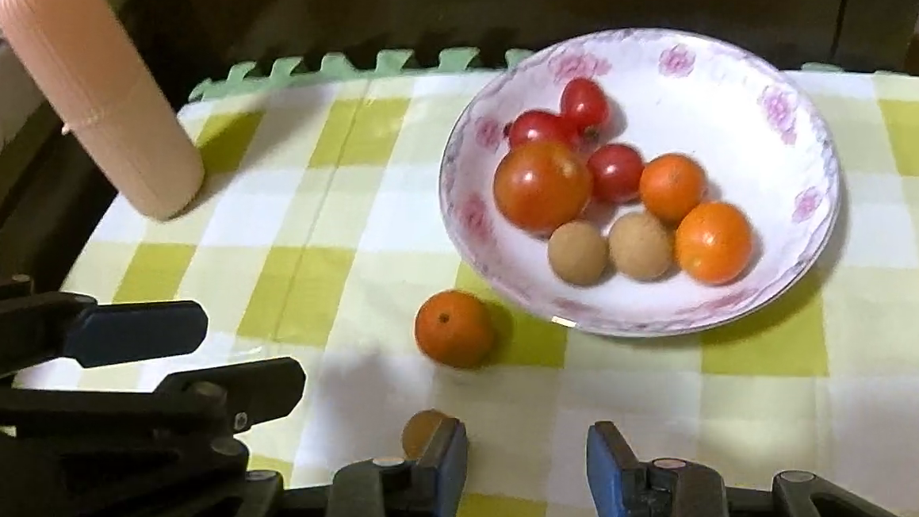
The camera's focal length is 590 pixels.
Prompt: If the camera had to dodge the flowered bowl located at (692, 96), which way should it dodge, left or right?
Response: left

Prompt: At the same distance, could all of the pale round fruit located at (639, 243) be captured in a frame sized to just contain the flowered bowl located at (692, 96)?
Response: yes

Prompt: If someone looks at a mirrored copy of this photo, which side, right or left, should they search for the flowered bowl located at (692, 96)?
Response: left

Prompt: Suppose the small orange located at (714, 235) gets bumped rightward in the photo. Does that move it toward the centre?
Response: no

Prompt: Which way should the camera turn, right or left, for the small orange located at (714, 235) to leave the frame before whatever is at the centre of the current view does?
Response: left

Prompt: Which of the flowered bowl located at (692, 96) or the small orange located at (714, 235) would throw a shadow covering more area if both stood equally far from a single light?
Response: the flowered bowl

